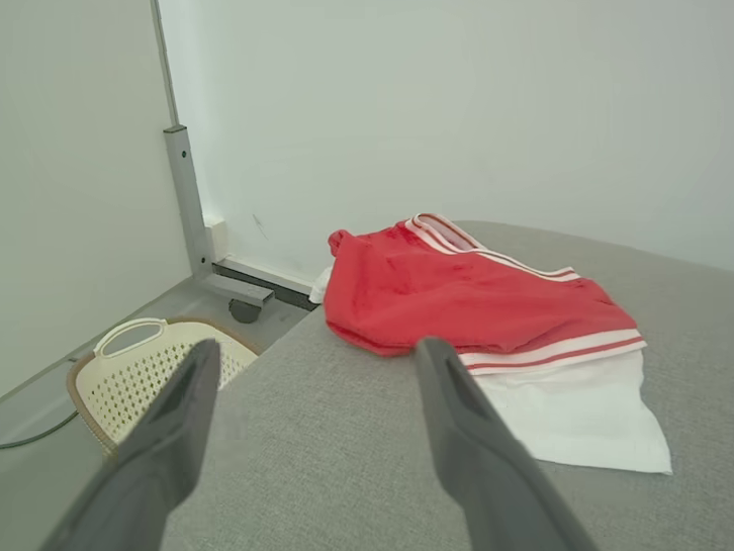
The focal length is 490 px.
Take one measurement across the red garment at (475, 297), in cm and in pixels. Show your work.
True size ≈ 22.2 cm
Edges: (333, 270), (635, 328)
Size in the image = √((635 − 333)² + (328 − 270)²) = 308 px
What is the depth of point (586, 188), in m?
0.65
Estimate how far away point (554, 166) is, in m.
0.66
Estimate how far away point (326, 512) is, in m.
0.29
